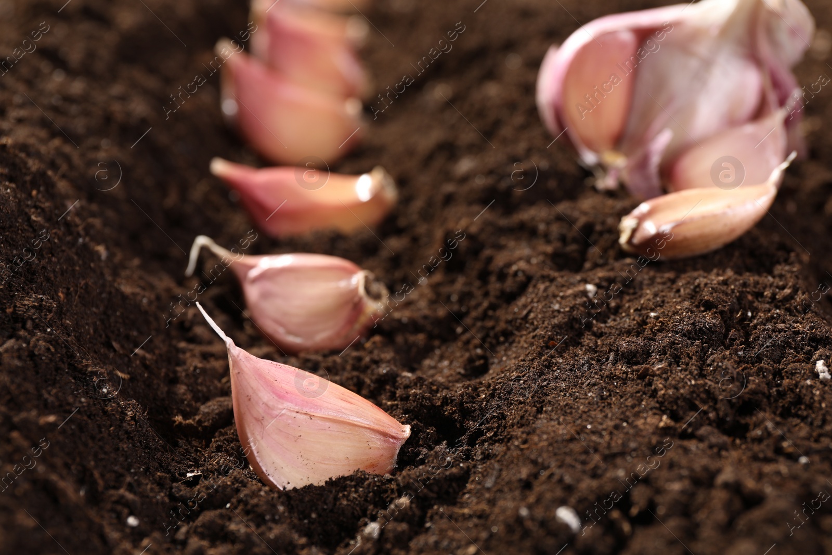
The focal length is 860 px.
Figure out whether the blurred garlic clove in background @ (309,198) or the garlic clove @ (304,423) is nearer the camera. Answer in a sentence.
Answer: Out of the garlic clove @ (304,423) and the blurred garlic clove in background @ (309,198), closest to the camera is the garlic clove.
open gripper how much for the garlic clove @ (304,423)? Answer in a sentence.
Answer: The breadth of the garlic clove @ (304,423) is about 0.7 inches.
In this picture, how far from the camera is the sprouted garlic clove @ (303,297)? Answer in a sentence.
Answer: Looking through the camera, the sprouted garlic clove @ (303,297) is about 5.8 inches away.
Width of the sprouted garlic clove @ (303,297) please. Answer in a sentence.
Answer: A gripper closing on the sprouted garlic clove @ (303,297) needs an opening of about 0.7 inches.
What's the overall length of the blurred garlic clove in background @ (309,198)? Answer in a sentence.
Answer: From one end to the other, the blurred garlic clove in background @ (309,198) is roughly 1.4 inches.
